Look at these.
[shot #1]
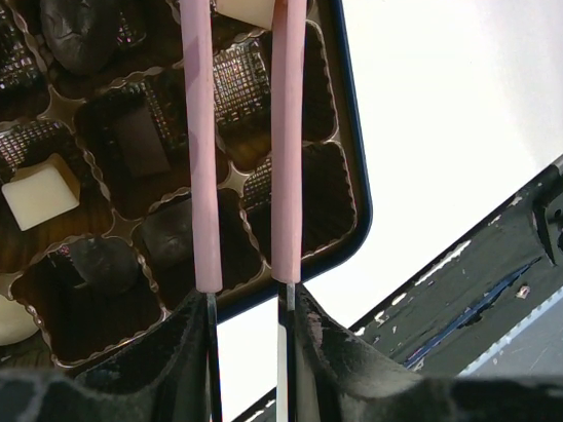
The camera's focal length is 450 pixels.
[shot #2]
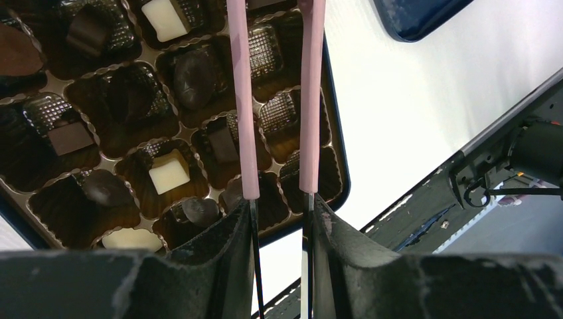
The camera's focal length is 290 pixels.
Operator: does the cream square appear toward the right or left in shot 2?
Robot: left
